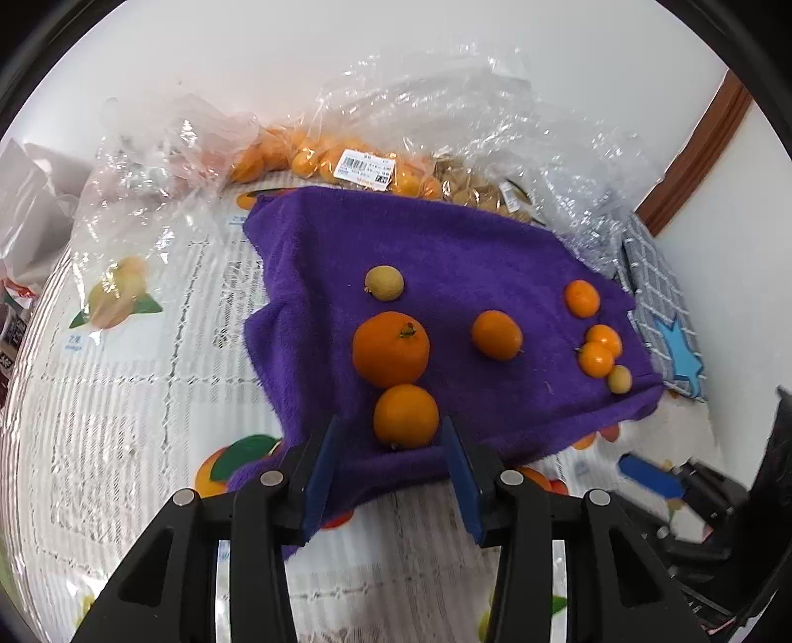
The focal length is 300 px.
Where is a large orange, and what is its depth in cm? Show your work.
Location: (389, 344)
Opposite edges: (352, 349), (429, 349)
Size in pixels = 429 - 352 = 77 px
True size ≈ 4.1 cm
Distance from the camera = focal length · true size / size in pixels = 300 · 4.1 / 77 = 16.0 cm
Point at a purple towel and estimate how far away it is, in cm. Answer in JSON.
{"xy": [463, 262], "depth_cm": 26.1}
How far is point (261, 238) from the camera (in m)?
0.205
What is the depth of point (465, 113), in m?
0.279
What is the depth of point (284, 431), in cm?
12.0
